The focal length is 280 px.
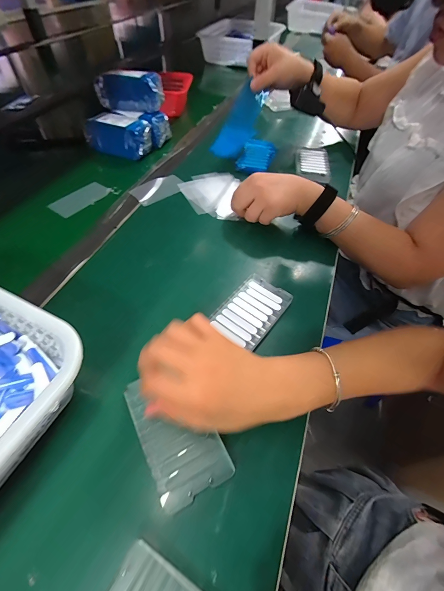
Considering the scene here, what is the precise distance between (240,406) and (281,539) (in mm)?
122

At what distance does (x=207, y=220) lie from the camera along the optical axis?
1.561 ft

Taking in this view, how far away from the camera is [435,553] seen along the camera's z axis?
0.985 ft

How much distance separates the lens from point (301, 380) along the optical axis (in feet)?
0.823

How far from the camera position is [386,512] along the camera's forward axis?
14.25 inches

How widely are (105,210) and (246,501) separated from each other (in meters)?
0.473

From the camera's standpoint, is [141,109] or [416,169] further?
[141,109]

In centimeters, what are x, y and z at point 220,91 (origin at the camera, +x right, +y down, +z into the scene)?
(-0.6, -75.5, 102.9)

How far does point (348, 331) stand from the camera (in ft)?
2.078

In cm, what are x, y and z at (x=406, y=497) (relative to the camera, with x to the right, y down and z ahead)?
(26.4, 29.0, 40.0)

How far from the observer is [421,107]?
1.476 feet

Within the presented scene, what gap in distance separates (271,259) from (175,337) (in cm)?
24.6

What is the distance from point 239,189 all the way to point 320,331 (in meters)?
0.256

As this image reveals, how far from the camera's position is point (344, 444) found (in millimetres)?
923

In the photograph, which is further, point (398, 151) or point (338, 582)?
point (398, 151)

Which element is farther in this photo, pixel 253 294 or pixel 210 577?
pixel 253 294

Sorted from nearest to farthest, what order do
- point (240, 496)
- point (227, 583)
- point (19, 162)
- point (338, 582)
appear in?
point (227, 583), point (240, 496), point (338, 582), point (19, 162)

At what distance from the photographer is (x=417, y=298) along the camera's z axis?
0.518 meters

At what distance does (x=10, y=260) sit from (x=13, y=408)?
10.08 inches

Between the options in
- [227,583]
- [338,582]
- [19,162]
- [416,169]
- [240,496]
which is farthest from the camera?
[19,162]

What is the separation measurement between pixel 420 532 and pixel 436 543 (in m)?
0.016

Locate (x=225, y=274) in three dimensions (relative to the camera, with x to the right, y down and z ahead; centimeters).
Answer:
(0.6, -3.2, 41.7)

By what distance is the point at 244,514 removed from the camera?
0.808 ft
